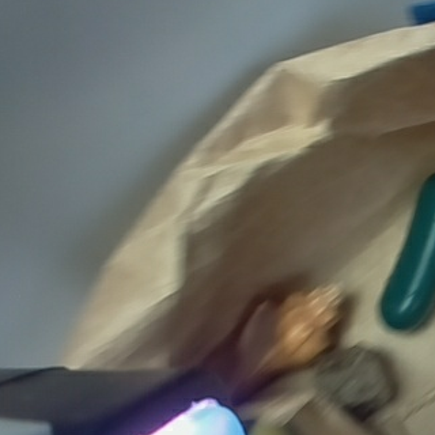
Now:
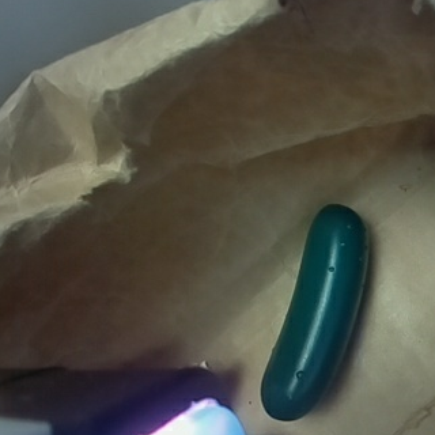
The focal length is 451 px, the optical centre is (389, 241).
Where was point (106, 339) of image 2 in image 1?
[263, 262]
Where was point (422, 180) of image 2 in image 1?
out of view
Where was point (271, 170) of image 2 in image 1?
[394, 143]
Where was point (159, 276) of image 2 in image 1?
[306, 218]
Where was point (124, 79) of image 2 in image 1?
[347, 72]
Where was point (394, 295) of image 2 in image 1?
out of view
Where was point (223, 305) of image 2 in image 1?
[347, 245]
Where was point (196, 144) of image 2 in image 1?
[355, 119]
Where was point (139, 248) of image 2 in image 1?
[298, 194]
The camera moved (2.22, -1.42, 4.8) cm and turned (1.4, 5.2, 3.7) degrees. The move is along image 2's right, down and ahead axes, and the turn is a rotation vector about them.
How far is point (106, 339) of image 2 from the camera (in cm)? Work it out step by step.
Match in image 1: (263, 262)
Lens distortion: too large to triangulate
Depth by eye ≈ 14.7 cm
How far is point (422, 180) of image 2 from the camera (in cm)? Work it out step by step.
Match in image 1: out of view, so can't triangulate
Depth by eye ≈ 17.6 cm
